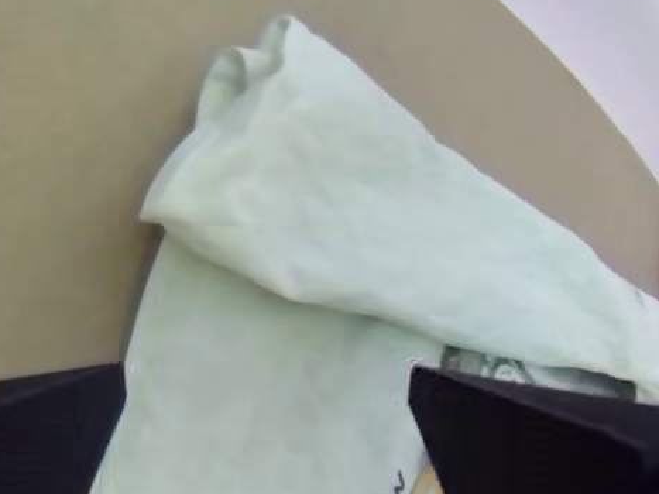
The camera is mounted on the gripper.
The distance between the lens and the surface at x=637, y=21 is 41 centimeters.
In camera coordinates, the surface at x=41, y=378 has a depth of 7 centimeters.
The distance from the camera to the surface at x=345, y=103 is 23 centimeters.
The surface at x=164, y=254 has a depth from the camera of 21 centimeters.
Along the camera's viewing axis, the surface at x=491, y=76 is 36 centimeters out.
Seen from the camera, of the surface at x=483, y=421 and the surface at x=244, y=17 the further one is the surface at x=244, y=17.
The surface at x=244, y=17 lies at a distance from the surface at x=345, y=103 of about 8 centimeters.
